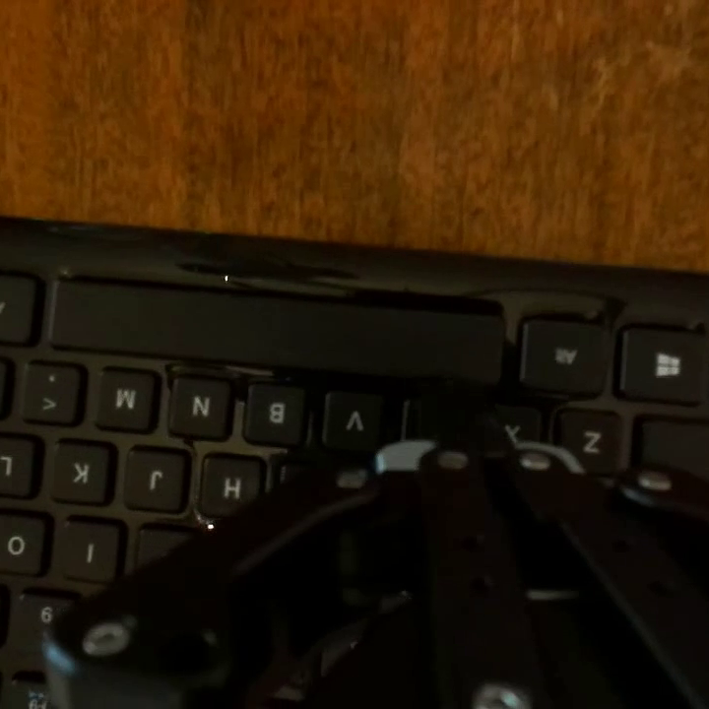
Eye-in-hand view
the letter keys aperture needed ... 13 mm
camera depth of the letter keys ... 179 mm
